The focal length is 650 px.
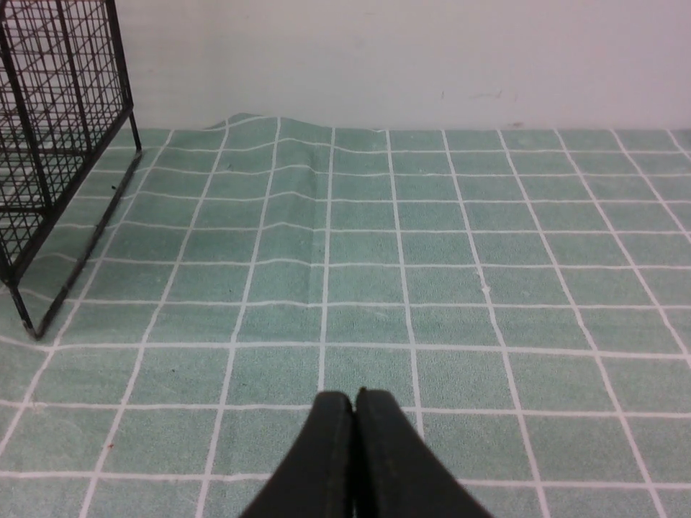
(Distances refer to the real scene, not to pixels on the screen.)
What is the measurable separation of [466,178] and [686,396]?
0.755 feet

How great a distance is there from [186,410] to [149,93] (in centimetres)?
33.7

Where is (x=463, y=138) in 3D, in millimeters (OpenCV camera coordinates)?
(99, -102, 556)

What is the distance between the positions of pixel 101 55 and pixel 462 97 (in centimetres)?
28.6

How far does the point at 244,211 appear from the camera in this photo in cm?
46.3

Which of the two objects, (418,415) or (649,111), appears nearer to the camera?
(418,415)

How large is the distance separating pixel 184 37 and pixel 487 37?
242mm

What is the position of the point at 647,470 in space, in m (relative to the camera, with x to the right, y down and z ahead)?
(0.133, 0.093, 0.290)

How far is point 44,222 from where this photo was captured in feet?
1.208

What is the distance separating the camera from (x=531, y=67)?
0.538 m

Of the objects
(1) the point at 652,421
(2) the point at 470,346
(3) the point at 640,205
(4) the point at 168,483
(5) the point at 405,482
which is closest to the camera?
(5) the point at 405,482

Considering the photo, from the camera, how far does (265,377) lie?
0.333 metres

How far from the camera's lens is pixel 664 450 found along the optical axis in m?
0.299

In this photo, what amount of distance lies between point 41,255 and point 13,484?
0.582 ft

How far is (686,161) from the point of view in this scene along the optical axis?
1.707 feet

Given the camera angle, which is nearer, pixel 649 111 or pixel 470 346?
pixel 470 346

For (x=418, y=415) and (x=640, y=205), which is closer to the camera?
(x=418, y=415)

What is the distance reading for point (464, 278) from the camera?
1.314ft

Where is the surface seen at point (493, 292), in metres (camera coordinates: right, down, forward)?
(0.088, 0.020, 0.390)

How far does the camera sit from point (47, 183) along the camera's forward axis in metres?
0.399

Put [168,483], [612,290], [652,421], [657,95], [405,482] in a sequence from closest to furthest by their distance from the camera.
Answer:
[405,482] → [168,483] → [652,421] → [612,290] → [657,95]

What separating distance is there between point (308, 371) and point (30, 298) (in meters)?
0.176

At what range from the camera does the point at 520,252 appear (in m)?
0.424
